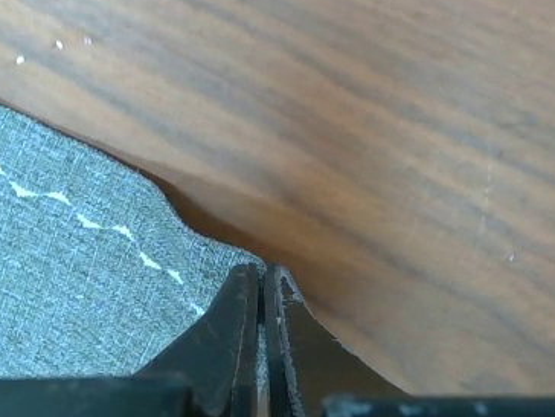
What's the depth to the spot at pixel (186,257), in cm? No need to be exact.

about 18 centimetres

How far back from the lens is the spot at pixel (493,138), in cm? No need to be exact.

about 17 centimetres

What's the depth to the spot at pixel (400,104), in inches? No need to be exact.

about 7 inches

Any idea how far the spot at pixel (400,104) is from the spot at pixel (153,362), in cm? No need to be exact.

about 11 centimetres

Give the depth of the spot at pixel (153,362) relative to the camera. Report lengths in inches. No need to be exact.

about 3 inches

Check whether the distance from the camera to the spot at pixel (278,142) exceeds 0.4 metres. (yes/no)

no

